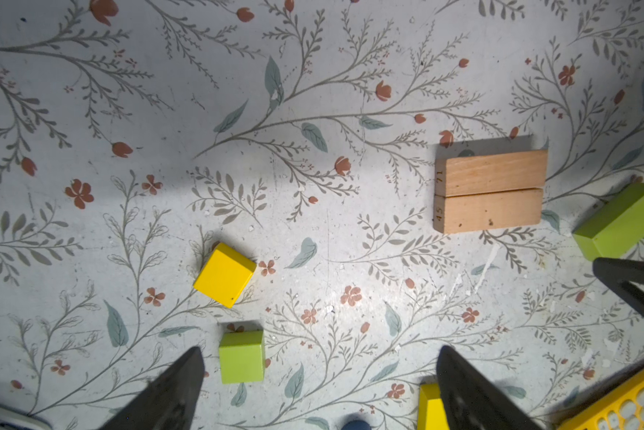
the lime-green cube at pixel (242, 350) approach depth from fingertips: 2.3 in
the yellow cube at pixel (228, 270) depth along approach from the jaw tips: 2.9 in
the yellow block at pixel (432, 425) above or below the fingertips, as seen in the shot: below
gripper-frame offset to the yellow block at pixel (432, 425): 3.8 in right, then 5.9 in down, then 2.0 in forward
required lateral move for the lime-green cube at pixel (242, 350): left
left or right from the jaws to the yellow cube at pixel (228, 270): left
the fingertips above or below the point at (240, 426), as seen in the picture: above
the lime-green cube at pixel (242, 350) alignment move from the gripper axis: 2.1 in left, then 2.8 in down
